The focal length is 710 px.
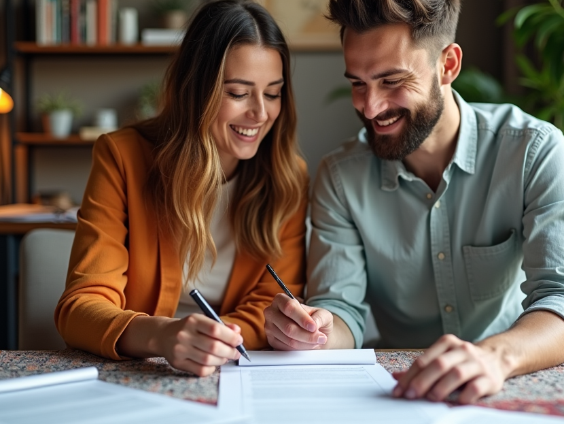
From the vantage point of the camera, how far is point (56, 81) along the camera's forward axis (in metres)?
3.71

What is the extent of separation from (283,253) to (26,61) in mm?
2627

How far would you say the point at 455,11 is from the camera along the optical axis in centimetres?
160

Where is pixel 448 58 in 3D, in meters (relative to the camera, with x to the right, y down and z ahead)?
(0.38, -0.35, 1.59)

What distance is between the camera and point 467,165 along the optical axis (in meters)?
1.54

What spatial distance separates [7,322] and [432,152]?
1827 mm

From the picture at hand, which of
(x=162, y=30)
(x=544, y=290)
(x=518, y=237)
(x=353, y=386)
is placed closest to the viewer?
(x=353, y=386)

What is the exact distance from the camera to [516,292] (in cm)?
160

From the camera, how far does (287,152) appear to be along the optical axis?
1661 mm

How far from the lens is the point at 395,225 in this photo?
1.58m

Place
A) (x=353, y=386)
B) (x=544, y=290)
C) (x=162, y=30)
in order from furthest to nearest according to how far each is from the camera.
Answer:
(x=162, y=30)
(x=544, y=290)
(x=353, y=386)

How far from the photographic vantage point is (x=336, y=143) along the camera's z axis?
3719 mm

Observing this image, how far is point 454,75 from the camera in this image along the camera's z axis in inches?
63.3

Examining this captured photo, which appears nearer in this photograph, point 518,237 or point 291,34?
point 518,237

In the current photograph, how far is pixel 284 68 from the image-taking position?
163 centimetres

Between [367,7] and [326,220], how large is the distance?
0.47 m

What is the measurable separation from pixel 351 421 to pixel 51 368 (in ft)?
1.69

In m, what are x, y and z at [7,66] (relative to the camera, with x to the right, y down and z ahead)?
(-1.33, -0.70, 3.47)

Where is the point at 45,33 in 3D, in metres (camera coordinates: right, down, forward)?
(-1.15, -0.87, 3.48)

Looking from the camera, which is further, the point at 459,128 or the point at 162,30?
the point at 162,30

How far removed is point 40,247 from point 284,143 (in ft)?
2.00

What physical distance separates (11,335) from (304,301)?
1.58m

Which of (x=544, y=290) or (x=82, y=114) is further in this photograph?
(x=82, y=114)
